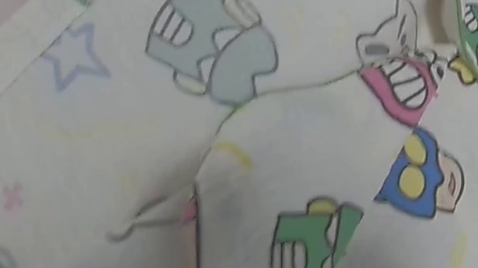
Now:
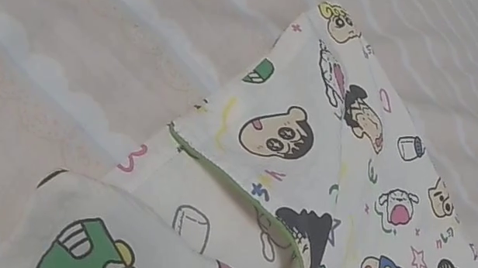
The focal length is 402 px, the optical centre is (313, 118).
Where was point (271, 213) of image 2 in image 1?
out of view
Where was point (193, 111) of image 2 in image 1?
out of view
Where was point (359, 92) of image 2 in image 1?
out of view
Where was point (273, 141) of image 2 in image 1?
out of view
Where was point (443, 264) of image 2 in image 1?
out of view
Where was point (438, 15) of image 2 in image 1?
out of view
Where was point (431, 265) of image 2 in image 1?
out of view
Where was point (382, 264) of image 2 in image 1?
out of view
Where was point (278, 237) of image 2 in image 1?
out of view
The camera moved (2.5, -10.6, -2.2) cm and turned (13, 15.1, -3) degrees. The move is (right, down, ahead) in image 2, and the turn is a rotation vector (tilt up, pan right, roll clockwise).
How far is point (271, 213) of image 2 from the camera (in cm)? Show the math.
Same point in image 1: out of view, so can't triangulate
Estimated depth ≈ 20.9 cm
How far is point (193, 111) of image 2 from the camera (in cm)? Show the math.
Same point in image 1: out of view, so can't triangulate
Estimated depth ≈ 23.1 cm
